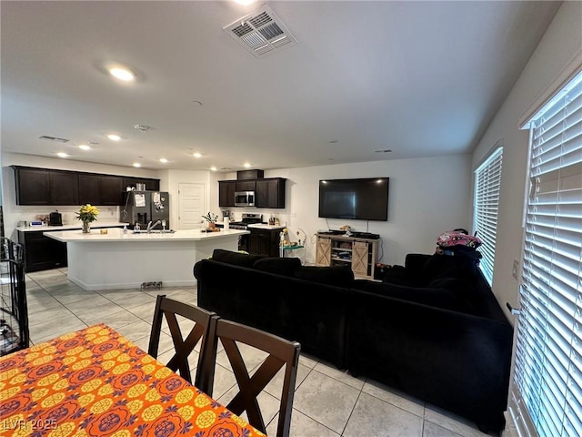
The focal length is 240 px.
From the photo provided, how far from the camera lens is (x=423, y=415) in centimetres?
170

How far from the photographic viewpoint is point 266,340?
101cm

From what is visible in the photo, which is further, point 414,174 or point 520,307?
point 414,174

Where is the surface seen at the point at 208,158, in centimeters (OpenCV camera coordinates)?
(-178, -129, 520)

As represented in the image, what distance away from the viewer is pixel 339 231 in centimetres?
577

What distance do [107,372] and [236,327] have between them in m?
0.59

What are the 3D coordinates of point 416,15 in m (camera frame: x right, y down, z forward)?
(0.63, -1.03, 1.22)

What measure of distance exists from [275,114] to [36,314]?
3876 mm

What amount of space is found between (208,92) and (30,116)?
2.38m

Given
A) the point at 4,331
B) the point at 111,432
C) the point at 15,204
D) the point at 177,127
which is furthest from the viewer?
the point at 15,204

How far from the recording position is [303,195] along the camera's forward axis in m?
6.35

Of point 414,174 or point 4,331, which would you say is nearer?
point 4,331

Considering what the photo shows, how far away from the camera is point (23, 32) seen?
4.56 ft

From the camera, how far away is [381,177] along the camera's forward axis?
5.25 meters

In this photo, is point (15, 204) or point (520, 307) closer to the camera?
point (520, 307)

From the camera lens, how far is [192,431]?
2.64ft

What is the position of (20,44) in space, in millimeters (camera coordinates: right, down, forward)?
(-1676, -1079, 1493)

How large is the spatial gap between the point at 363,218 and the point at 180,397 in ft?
16.4

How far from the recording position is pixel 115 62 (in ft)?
5.47

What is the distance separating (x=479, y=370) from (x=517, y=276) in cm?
66

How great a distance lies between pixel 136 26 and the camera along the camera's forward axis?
1.33m

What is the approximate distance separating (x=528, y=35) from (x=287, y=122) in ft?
6.67

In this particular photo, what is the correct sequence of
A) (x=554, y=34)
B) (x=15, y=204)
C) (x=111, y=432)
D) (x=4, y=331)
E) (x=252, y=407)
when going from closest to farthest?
(x=111, y=432) → (x=252, y=407) → (x=554, y=34) → (x=4, y=331) → (x=15, y=204)
